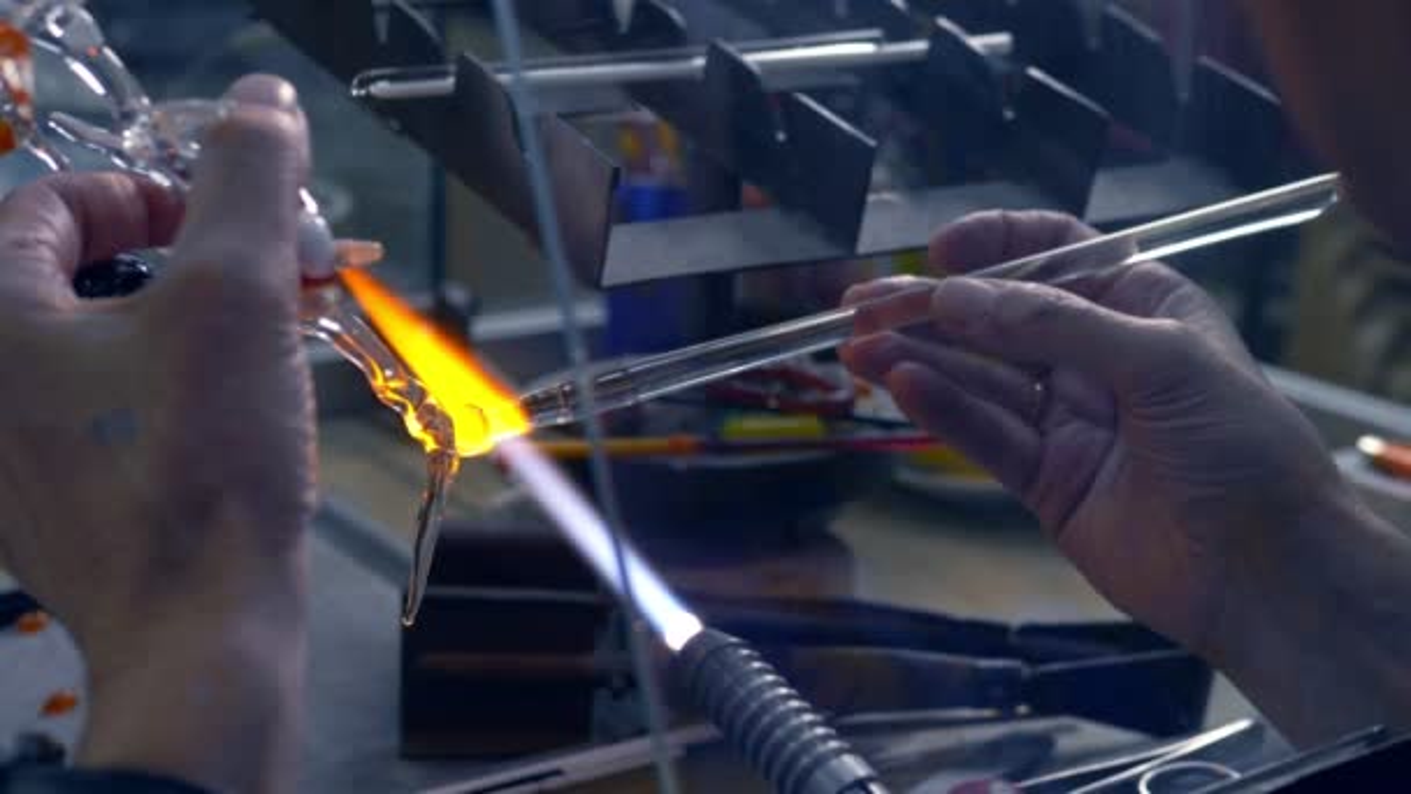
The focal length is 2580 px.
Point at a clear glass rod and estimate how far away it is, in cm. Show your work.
Location: (841, 321)
Opposite edges: (527, 412), (1335, 189)
Size in pixels = √((1335 − 527)² + (412 − 189)²) = 838 px
Actual size ≈ 23.0 cm
Depth = focal length × actual size / size in pixels = 2580 × 23.0 / 838 = 70.8 cm
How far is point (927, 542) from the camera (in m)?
0.915
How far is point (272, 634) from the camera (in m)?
0.564
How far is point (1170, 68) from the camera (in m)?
0.816
